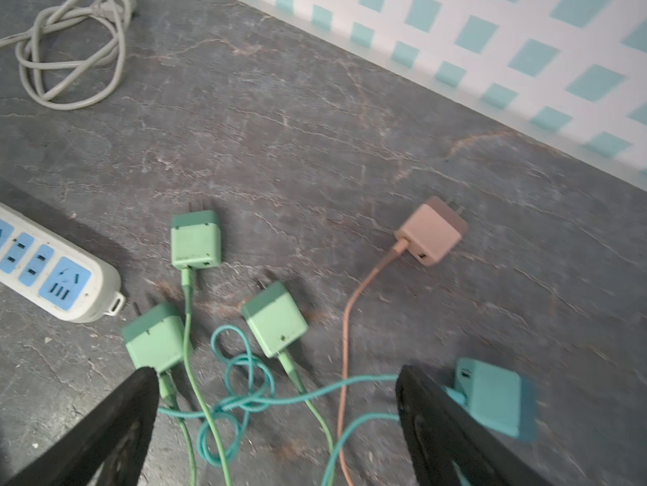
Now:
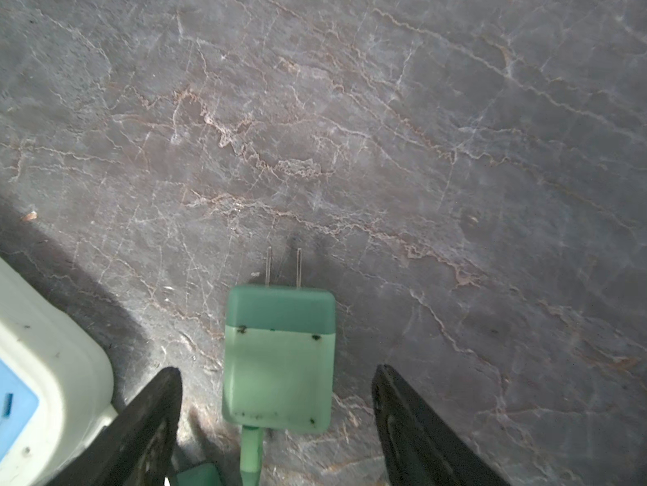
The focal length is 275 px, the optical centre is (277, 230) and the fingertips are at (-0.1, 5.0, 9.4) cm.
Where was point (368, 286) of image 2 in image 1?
[237, 215]
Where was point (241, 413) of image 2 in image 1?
[178, 258]
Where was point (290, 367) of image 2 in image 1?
[197, 236]
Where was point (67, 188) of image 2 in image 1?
[91, 200]
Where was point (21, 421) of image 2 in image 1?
[83, 283]
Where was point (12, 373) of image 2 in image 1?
[78, 265]
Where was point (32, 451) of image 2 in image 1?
[89, 294]
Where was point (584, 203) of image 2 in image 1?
[321, 166]
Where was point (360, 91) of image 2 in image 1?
[226, 139]
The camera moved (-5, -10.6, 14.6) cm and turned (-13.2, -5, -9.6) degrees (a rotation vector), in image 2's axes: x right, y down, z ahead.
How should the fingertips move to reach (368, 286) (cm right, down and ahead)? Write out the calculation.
Match in image 1: (237, 215)
Lens distortion: small
Without the rotation = (237, 215) rotated by (13.2, 5, 9.6) degrees = (269, 145)
Shift in y = 145 - 286 = -141 px
Pixels from centre = 145 - 230 = -85 px
Depth = (focal length × move down - pixels from centre × move ahead) / shift = (275 × (-10.6) - (-85) × 14.6) / (-141) = (-2915 - (-1241)) / (-141) = -1674 / (-141) = 11.9 cm
Right of the camera = (x - centre x) × depth / focal length = (368 - 277) × 11.9 / 275 = 3.9 cm
Down from the camera = (y - centre y) × depth / focal length = (286 - 230) × 11.9 / 275 = 2.4 cm
From the fingertips = (right, down, depth) - fingertips = (3.9, 2.4, 11.9) - (-0.1, 5.0, 9.4) = (4.0, -2.6, 2.5) cm
Between the fingers? no
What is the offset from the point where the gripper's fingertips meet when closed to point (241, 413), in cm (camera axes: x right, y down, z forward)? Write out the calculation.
Match in image 1: (178, 258)
Lens distortion: small
Without the rotation = (178, 258) rotated by (13.2, 5, 9.6) degrees = (206, 180)
Shift in y = 180 - 413 = -233 px
Pixels from centre = 180 - 230 = -50 px
Depth = (focal length × move down - pixels from centre × move ahead) / shift = (275 × (-10.6) - (-50) × 14.6) / (-233) = (-2915 - (-730)) / (-233) = -2185 / (-233) = 9.4 cm
Right of the camera ≈ -1.2 cm
Down from the camera ≈ 5.9 cm
From the fingertips = (right, down, depth) - fingertips = (-1.2, 5.9, 9.4) - (-0.1, 5.0, 9.4) = (-1.1, 0.9, 0.0) cm
Between the fingers? yes
